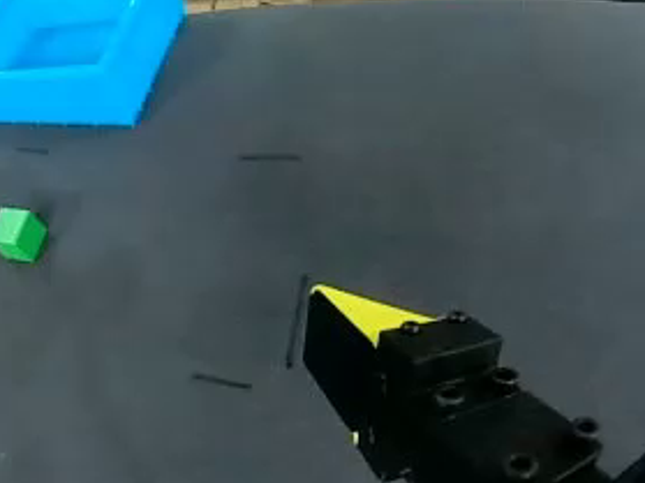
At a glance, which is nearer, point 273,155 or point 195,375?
point 195,375

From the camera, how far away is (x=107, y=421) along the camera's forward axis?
0.262 meters

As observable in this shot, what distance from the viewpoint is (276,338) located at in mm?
282

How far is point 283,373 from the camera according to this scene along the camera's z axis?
271 millimetres

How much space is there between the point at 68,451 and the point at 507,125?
355 mm

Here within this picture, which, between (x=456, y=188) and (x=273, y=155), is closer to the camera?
(x=456, y=188)

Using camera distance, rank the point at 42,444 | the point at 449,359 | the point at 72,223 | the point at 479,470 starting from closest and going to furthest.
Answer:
the point at 479,470
the point at 449,359
the point at 42,444
the point at 72,223

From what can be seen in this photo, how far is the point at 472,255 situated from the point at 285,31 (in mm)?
261

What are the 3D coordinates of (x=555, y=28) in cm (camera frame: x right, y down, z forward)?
(21.9, -16.1, 36.8)

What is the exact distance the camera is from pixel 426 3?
404 mm

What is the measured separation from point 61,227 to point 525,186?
33.4cm

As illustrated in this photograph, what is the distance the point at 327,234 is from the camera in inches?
12.26

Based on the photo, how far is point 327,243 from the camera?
0.308 metres

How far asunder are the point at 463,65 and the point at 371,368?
1.081 ft

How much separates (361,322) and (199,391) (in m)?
0.199

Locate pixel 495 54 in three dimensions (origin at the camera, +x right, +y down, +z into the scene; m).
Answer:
(0.150, -0.137, 0.363)

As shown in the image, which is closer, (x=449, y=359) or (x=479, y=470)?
(x=479, y=470)

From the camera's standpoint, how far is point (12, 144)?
0.381 meters

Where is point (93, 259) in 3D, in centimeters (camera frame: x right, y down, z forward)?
(-15.8, 1.7, 31.8)

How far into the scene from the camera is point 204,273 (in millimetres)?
307

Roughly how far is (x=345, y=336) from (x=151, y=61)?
370 mm

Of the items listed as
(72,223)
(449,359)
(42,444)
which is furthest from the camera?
(72,223)

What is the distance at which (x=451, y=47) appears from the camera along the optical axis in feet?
1.227
